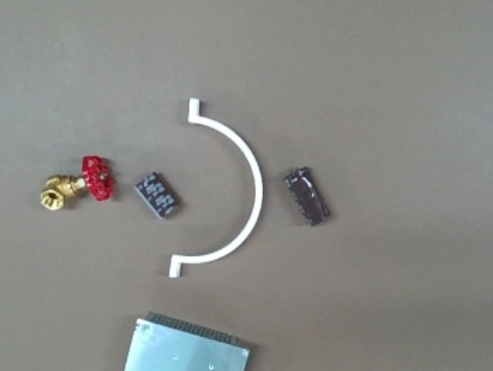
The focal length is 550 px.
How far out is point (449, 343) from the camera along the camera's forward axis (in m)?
0.629

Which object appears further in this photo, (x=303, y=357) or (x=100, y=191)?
(x=303, y=357)

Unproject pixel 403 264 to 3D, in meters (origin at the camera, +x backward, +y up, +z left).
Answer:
(-0.627, -0.091, -0.181)

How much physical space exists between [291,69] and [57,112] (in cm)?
26.7

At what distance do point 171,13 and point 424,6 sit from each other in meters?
0.275

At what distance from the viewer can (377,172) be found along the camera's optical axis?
623 millimetres

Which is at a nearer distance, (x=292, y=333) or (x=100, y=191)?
(x=100, y=191)

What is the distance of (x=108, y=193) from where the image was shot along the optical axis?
1.965ft

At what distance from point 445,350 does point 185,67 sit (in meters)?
0.443

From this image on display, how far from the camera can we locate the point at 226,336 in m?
0.628

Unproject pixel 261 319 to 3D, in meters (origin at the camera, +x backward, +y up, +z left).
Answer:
(-0.631, -0.157, -0.018)

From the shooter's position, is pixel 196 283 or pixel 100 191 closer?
pixel 100 191

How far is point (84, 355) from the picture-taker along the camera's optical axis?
637 millimetres

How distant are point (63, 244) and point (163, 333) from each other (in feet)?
0.520

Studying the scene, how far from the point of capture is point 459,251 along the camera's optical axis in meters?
0.625

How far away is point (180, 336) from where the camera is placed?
59.5 centimetres

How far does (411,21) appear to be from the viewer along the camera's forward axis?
24.27 inches
